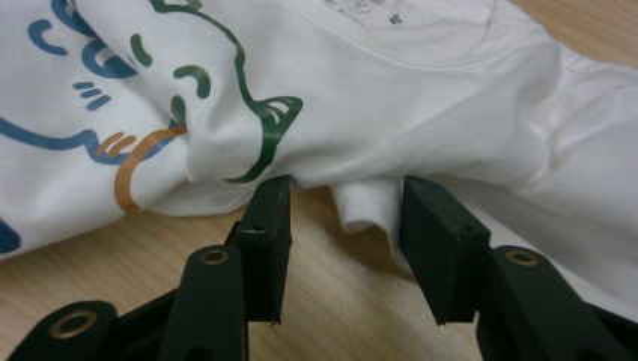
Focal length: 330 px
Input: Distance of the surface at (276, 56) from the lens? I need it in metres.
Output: Its depth is about 0.110 metres.
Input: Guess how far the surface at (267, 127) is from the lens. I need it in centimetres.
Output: 9.1 centimetres, roughly.
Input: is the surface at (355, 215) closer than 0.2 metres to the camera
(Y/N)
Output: Y.
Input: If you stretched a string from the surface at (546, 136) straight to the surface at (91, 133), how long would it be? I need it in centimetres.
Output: About 13.7 centimetres.
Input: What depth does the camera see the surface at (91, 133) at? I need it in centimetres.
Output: About 9.8 centimetres from the camera.
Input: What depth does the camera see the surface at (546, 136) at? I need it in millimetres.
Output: That's 97 millimetres.
